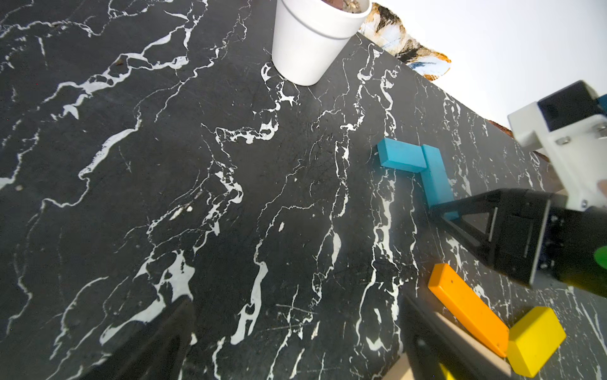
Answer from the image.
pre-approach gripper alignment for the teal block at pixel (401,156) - Right: 122 mm; up: 3 mm.
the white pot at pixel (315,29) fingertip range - 206 mm.
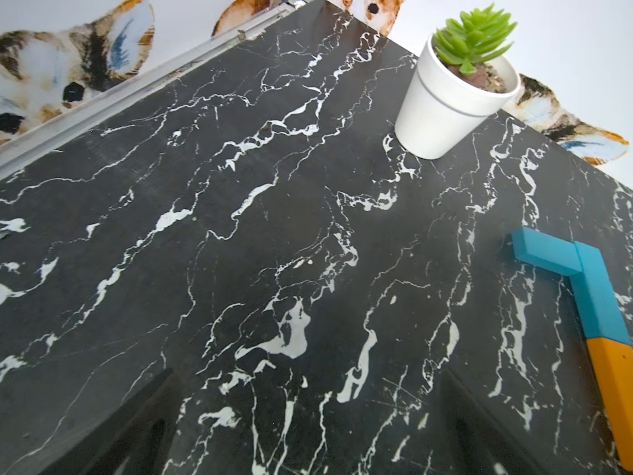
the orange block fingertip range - 274 mm.
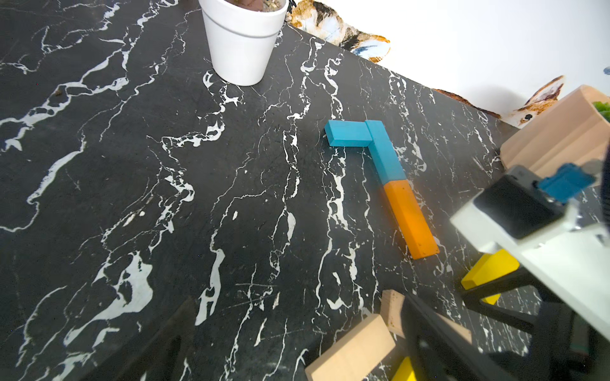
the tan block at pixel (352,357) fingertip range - 109 mm.
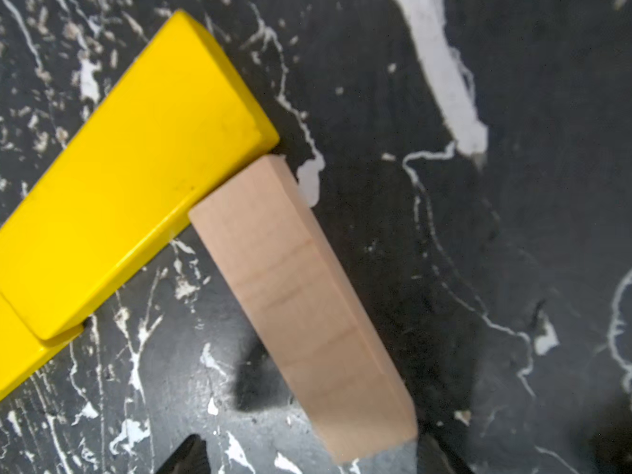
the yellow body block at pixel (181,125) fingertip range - 89 mm.
